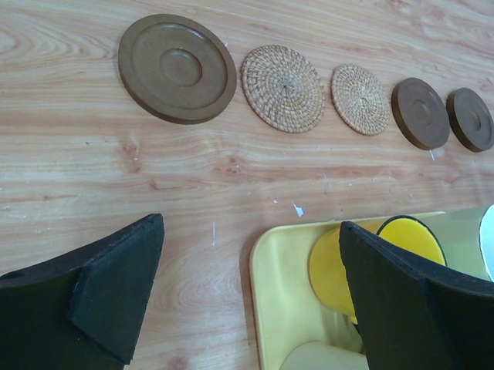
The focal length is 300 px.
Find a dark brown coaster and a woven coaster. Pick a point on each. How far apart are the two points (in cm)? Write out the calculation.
Dark brown coaster: at (177, 68), depth: about 28.1 cm
Woven coaster: at (283, 90), depth: about 33.2 cm
Difference across the image: about 10.5 cm
Depth difference = 33.2 - 28.1 = 5.1 cm
Straight-line distance = sqrt(difference across the image^2 + depth difference^2) = sqrt(10.5^2 + 5.1^2) = 11.7 cm
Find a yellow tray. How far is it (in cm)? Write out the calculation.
Location: (292, 319)
Opposite edges: (289, 225), (309, 342)
Apparent span = sqrt((309 - 289)^2 + (342 - 225)^2) = 119 px
Real span: about 10.8 cm
Depth = focal length * real span / apparent span = 300 * 10.8 / 119 = 27.2 cm
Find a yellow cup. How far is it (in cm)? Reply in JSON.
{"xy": [405, 231], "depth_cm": 25.4}
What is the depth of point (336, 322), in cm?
29.1
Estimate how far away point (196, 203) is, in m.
0.264
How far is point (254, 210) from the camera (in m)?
0.286
